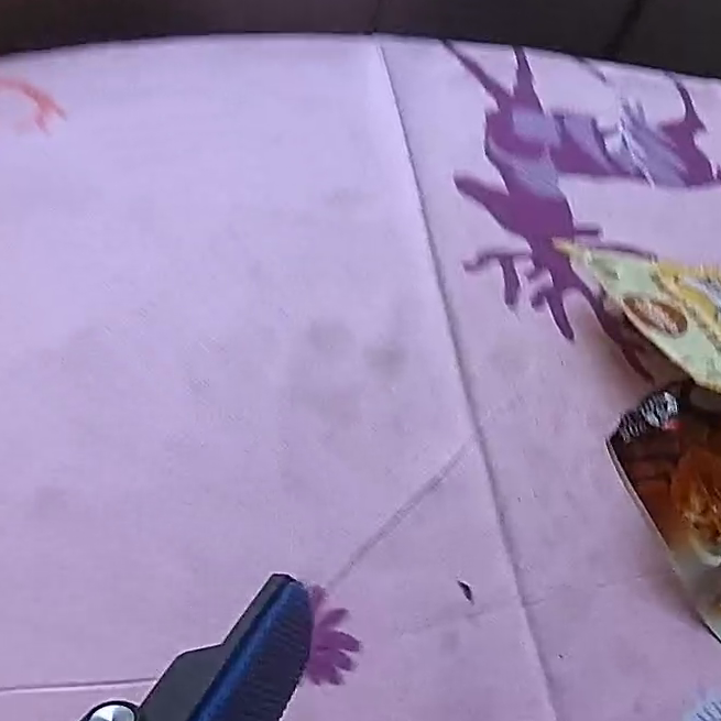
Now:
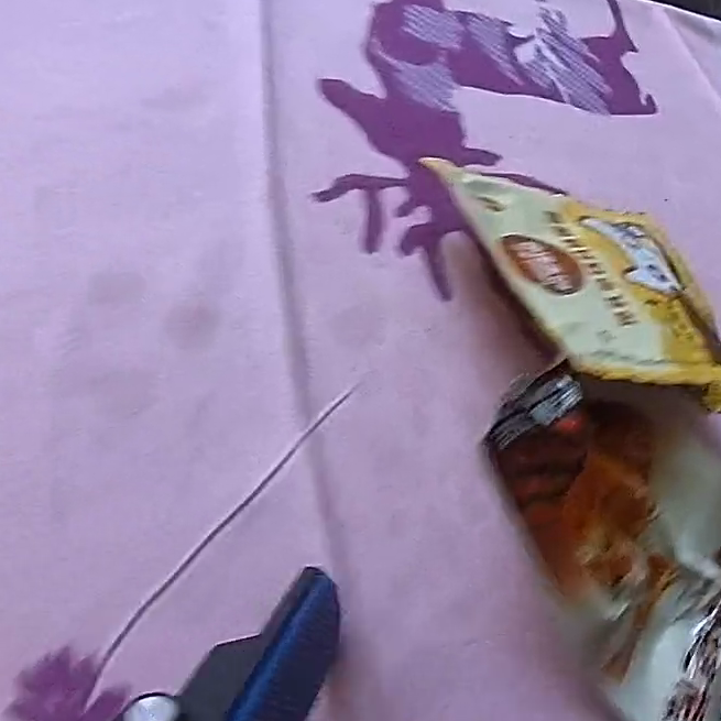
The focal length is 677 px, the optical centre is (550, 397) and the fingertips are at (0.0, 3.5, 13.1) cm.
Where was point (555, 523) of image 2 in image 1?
[662, 495]
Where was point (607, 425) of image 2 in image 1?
[719, 428]
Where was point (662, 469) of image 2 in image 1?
out of view
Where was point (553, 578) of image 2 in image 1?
[662, 537]
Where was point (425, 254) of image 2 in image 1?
[552, 308]
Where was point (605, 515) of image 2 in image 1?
[704, 490]
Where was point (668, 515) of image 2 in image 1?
out of view
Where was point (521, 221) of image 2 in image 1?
[632, 283]
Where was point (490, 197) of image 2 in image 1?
[609, 268]
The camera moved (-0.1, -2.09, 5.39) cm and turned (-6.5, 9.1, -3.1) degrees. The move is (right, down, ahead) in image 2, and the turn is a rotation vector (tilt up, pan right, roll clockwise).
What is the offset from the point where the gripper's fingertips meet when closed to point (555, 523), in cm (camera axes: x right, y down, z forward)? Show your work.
In image 1: (662, 495)
Lens distortion: small
With the camera's turn undone = (662, 495) rotated by (6.5, -9.1, 3.1) degrees = (550, 420)
Parallax in y = 420 - 523 = -103 px
Pixels from centre = 420 - 397 = 23 px
Depth = (focal length × move down - pixels from centre × move ahead) / parallax = (677 × (-2.09) - 23 × 5.39) / (-103) = (-1414.93 - 123.97) / (-103) = -1538.9 / (-103) = 14.9 cm
Right of the camera = (x - centre x) × depth / focal length = (555 - 550) × 14.9 / 677 = 0.1 cm
Down from the camera = (y - centre y) × depth / focal length = (523 - 397) × 14.9 / 677 = 2.8 cm
Offset = (right, down, depth) - fingertips = (0.1, 2.8, 14.9) - (0.0, 3.5, 13.1) = (0.1, -0.7, 1.8) cm
Between the fingers? no
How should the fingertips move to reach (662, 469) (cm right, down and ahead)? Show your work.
In image 1: out of view, so can't triangulate
Depth by eye ≈ 16.5 cm
Right of the camera = (x - centre x) × depth / focal length = (662 - 550) × 16.5 / 677 = 2.7 cm
Down from the camera = (y - centre y) × depth / focal length = (469 - 397) × 16.5 / 677 = 1.8 cm
Offset = (right, down, depth) - fingertips = (2.7, 1.8, 16.5) - (0.0, 3.5, 13.1) = (2.7, -1.7, 3.4) cm
Between the fingers? no
